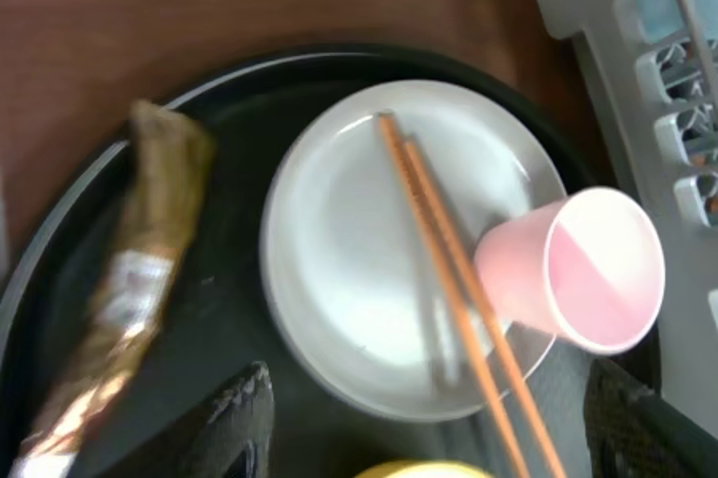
the brown-and-gold wrapper from gripper fingertips: 0.197 m
